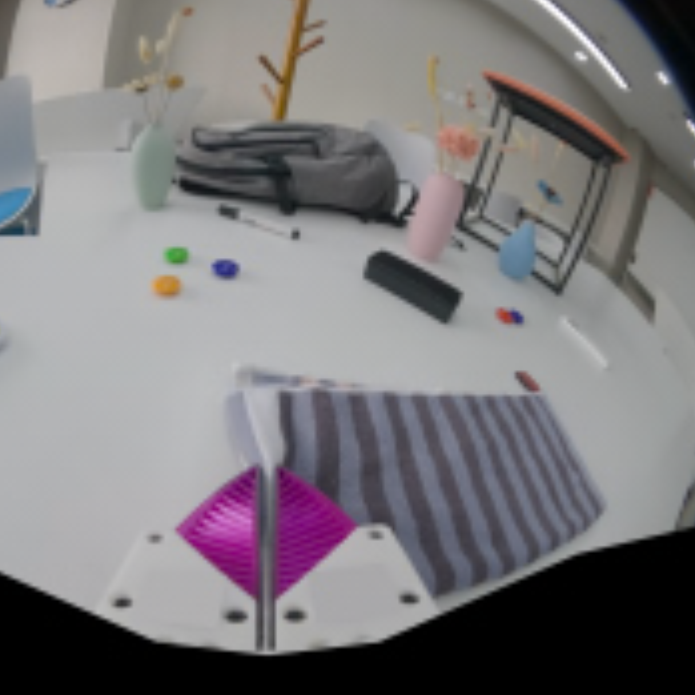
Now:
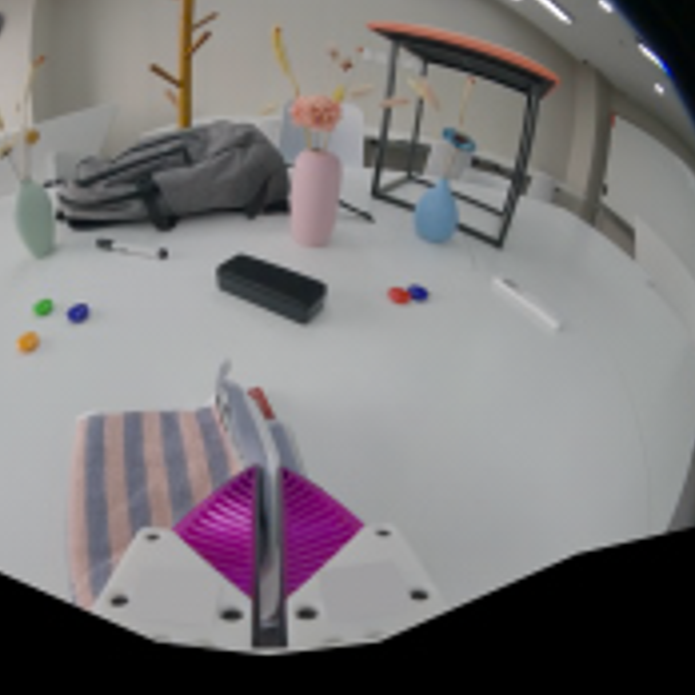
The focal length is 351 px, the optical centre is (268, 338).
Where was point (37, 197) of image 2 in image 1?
[163, 146]
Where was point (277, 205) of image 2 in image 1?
[387, 216]
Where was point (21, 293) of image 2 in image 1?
[137, 237]
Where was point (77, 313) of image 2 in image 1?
[223, 268]
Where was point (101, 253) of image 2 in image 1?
[224, 220]
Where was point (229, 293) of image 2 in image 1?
[375, 284]
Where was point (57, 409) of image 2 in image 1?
[225, 360]
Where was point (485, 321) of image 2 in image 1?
[561, 350]
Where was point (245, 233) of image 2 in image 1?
[365, 235]
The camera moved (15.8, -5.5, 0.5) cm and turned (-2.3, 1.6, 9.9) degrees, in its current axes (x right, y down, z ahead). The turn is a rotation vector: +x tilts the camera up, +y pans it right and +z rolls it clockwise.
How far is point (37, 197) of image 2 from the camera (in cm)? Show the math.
Match in image 1: (163, 146)
Lens distortion: too large to triangulate
Depth by eye ≈ 45.1 cm
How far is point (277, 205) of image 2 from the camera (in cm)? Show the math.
Match in image 1: (387, 216)
Lens distortion: too large to triangulate
Depth by eye ≈ 65.6 cm
